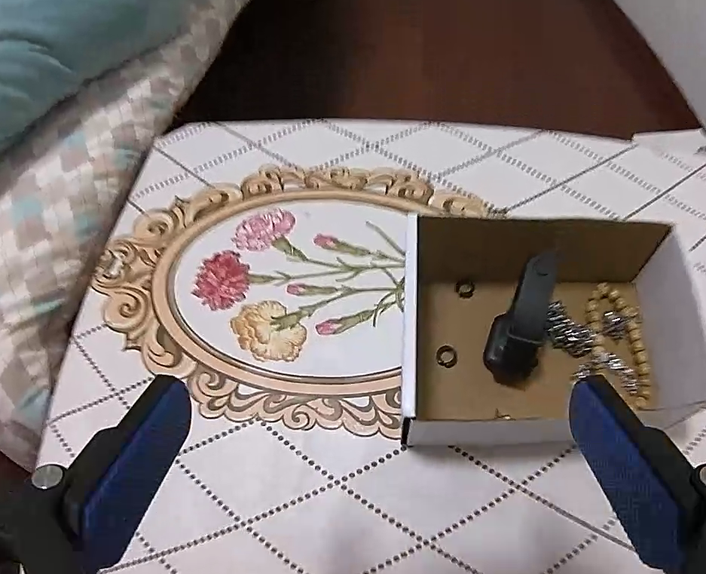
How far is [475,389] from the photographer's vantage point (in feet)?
0.90

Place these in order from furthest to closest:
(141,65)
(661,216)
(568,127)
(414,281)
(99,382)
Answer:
(568,127) → (141,65) → (661,216) → (99,382) → (414,281)

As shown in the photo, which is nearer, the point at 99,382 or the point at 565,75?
the point at 99,382

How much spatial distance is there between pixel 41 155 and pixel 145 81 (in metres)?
0.15

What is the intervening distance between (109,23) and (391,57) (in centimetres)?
94.7

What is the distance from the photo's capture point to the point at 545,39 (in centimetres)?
120.5

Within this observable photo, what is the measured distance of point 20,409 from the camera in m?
0.30

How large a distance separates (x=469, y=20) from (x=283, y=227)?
1.29 meters

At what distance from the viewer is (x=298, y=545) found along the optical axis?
23.6 centimetres

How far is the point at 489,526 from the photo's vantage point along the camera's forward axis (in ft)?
0.76

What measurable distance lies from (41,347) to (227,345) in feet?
0.60

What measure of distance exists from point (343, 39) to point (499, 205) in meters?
1.12

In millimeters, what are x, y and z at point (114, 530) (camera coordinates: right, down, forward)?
(-46, 48, 71)

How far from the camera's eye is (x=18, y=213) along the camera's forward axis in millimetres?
333

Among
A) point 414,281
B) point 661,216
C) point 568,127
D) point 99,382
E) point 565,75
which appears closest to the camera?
point 414,281

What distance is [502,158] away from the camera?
1.206 ft

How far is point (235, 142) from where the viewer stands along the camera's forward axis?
15.67 inches

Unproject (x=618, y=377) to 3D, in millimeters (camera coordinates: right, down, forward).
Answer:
(173, 63, 266)

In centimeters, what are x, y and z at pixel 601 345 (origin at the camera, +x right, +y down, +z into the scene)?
(16.2, 4.2, 27.2)

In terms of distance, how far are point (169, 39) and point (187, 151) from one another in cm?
23.0

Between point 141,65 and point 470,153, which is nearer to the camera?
point 470,153

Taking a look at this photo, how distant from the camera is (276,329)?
30.5 cm

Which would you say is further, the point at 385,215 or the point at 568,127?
the point at 568,127
